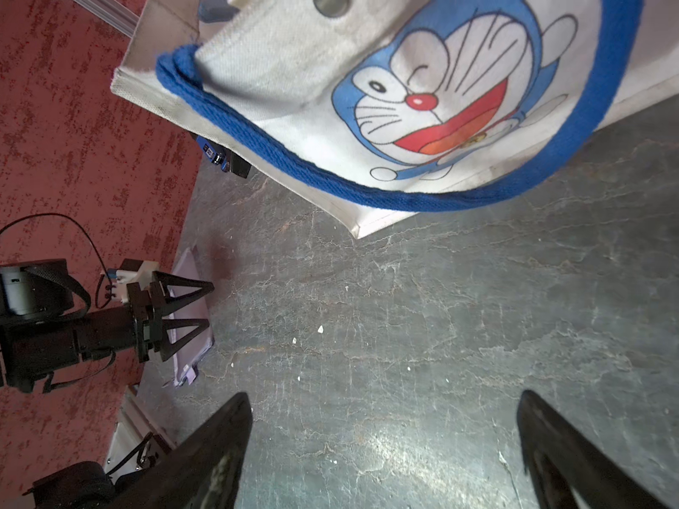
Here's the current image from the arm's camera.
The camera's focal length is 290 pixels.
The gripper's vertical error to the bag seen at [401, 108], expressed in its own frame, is 8.2cm up.
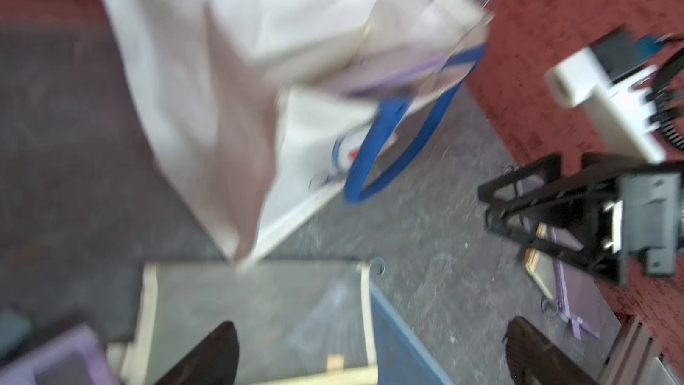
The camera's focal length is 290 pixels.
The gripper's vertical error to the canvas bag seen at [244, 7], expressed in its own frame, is 9.7cm up.
